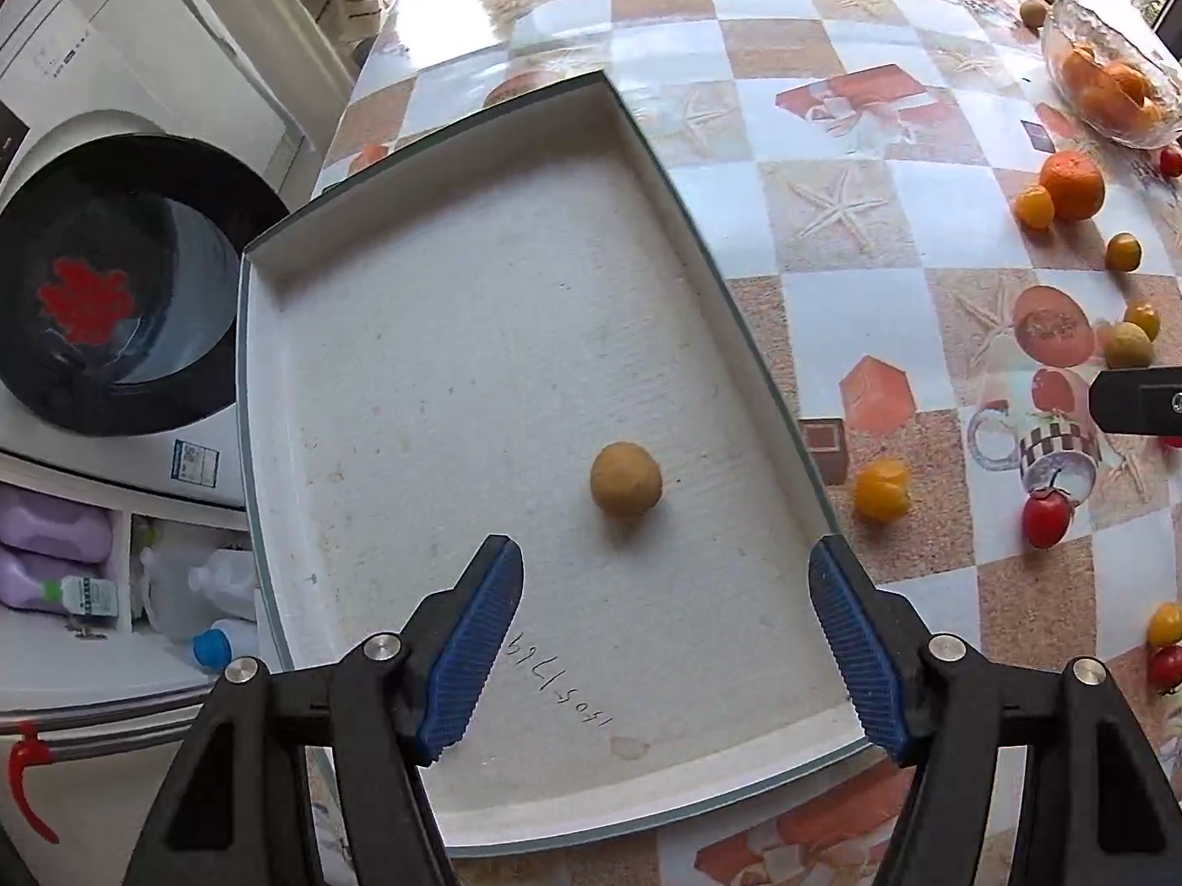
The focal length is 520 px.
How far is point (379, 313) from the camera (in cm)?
21.5
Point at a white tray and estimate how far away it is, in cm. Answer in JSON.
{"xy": [458, 302], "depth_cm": 21.2}
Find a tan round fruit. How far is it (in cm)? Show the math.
Pixel: (625, 478)
Edge pixels: (597, 455), (650, 508)
Size in pixels = √((650 − 597)² + (508 − 455)²) = 75 px
True size ≈ 2.4 cm
Depth = focal length × true size ÷ size in pixels = 520 × 2.4 ÷ 75 = 16.6 cm
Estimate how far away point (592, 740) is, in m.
0.161
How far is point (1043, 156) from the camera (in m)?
0.218
